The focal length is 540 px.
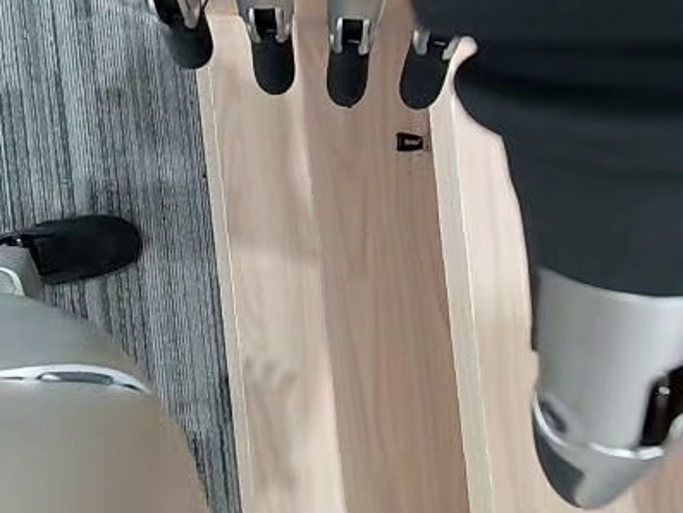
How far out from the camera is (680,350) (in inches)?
2.84

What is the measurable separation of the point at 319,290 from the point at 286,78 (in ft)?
1.52

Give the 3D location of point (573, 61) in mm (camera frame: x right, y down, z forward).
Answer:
(24, -20, 57)

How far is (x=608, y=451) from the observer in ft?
0.27

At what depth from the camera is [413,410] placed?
695mm

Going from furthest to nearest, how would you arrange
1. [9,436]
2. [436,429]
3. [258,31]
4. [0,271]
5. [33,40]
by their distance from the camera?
[436,429] → [33,40] → [0,271] → [258,31] → [9,436]

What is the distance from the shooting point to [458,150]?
0.25m

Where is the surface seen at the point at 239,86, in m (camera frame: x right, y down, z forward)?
(-0.115, -0.192, 0.599)

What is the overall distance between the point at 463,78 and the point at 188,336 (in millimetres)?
614

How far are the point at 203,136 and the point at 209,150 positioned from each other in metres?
0.03

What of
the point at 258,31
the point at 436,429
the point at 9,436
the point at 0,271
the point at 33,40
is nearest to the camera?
the point at 9,436

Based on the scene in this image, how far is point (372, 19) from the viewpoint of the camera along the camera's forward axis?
158 millimetres

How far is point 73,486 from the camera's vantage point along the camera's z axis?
11.4 cm

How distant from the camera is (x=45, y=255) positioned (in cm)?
53.9

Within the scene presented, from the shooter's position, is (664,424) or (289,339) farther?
(289,339)

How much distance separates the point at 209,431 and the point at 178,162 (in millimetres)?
325

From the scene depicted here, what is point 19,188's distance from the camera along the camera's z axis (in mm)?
557

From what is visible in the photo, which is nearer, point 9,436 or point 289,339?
point 9,436

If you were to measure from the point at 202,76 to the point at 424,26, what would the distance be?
59.0 centimetres

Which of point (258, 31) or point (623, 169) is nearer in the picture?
point (623, 169)

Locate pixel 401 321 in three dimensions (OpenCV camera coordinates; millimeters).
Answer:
(75, 80, 685)

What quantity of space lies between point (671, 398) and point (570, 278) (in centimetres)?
2.2

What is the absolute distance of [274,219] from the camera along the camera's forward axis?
0.62 metres
